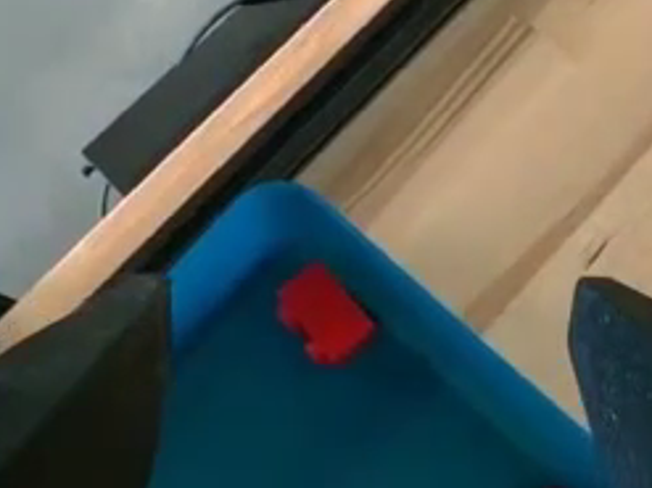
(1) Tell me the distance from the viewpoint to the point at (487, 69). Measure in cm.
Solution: 35.6cm
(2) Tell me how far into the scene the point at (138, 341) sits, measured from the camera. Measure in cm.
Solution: 9.0cm
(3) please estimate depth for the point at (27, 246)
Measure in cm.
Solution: 128.5cm
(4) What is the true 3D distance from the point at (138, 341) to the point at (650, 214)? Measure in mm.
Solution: 289mm
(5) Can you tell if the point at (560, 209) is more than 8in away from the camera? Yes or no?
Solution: Yes
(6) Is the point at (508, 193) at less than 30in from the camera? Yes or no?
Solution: Yes
